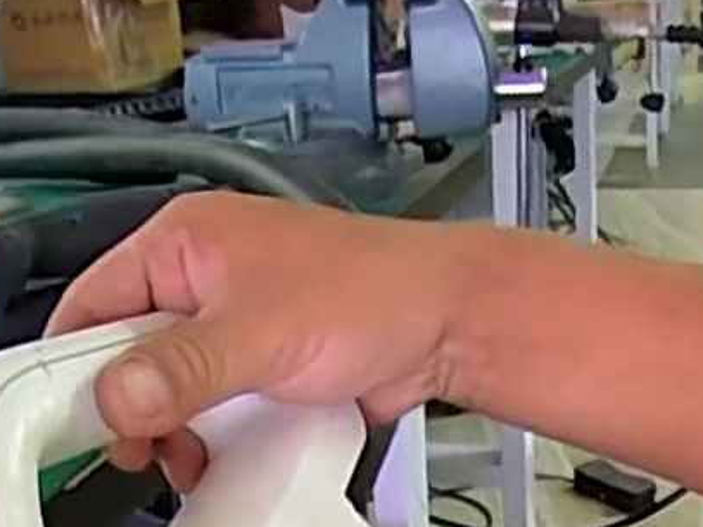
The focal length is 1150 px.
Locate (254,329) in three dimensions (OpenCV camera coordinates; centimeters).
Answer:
(-2.6, 1.8, 31.2)

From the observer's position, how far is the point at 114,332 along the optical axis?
1.037 feet

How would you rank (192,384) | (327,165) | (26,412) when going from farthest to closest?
(327,165) > (192,384) > (26,412)

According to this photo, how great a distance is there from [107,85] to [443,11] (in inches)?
36.37

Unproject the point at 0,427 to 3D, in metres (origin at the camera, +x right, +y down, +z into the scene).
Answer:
(-0.078, 0.037, 0.261)

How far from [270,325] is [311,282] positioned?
0.73 inches

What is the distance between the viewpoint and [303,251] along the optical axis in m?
0.330

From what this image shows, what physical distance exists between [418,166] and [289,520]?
0.835 metres

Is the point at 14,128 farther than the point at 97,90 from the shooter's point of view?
No

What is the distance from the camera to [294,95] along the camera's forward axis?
100.4 centimetres

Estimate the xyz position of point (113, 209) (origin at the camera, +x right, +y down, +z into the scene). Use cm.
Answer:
(-13.1, -3.0, 63.6)

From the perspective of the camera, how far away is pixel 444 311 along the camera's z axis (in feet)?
1.106

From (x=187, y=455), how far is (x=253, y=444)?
29mm

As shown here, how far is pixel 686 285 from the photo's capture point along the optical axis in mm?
365

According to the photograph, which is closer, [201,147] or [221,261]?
[221,261]

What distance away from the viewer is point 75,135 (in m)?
1.033

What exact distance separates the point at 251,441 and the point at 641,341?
0.127 metres

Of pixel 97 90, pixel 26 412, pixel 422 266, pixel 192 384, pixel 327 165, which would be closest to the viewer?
pixel 26 412

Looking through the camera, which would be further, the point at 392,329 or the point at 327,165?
the point at 327,165

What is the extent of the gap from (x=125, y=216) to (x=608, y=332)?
0.353 meters

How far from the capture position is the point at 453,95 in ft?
3.364

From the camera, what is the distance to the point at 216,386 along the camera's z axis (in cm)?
30.5

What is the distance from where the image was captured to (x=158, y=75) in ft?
6.222
